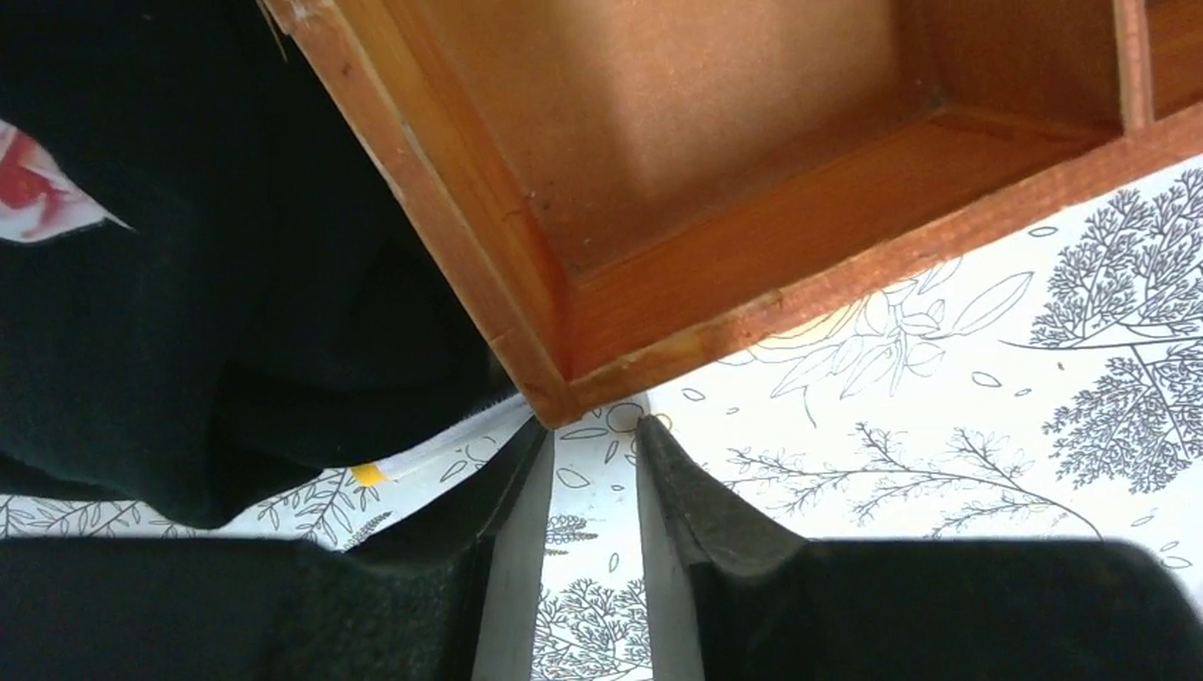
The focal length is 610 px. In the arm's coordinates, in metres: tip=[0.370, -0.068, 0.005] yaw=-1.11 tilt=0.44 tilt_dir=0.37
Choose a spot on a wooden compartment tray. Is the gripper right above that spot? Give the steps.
Wooden compartment tray: pixel (678, 169)
Where the gripper would land: (593, 422)
Offset right in the image ≈ 0.017 m
Offset up in the image ≈ 0.062 m
Image right, in the arm's axes = (cos(yaw), sin(yaw)) = (cos(-1.11), sin(-1.11)) = (0.445, -0.896)
Image up, in the arm's axes = (-sin(yaw), cos(yaw)) = (0.896, 0.445)
Move = offset right × image right + offset up × image up = 0.017 × (0.445, -0.896) + 0.062 × (0.896, 0.445) = (0.063, 0.012) m
Goal = tip + move = (0.370, -0.068) + (0.063, 0.012) = (0.433, -0.056) m
Length of the move = √(0.063² + 0.012²) = 0.064 m
Lined up (within 0.02 m)? 0.064 ≥ 0.02, so no
